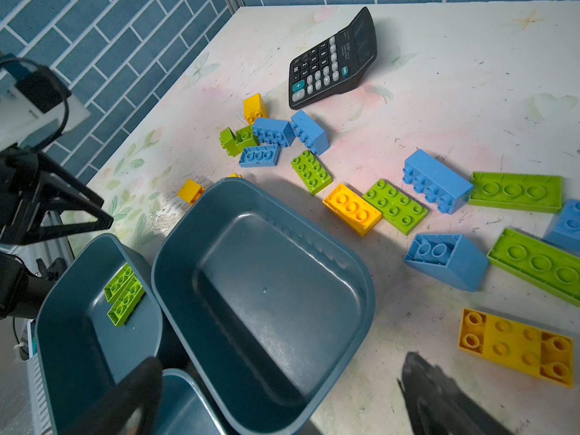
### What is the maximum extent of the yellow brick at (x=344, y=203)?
It's 2.6 inches long.

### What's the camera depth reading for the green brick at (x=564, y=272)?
7.7 inches, roughly.

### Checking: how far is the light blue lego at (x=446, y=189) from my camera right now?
9.2 inches or so.

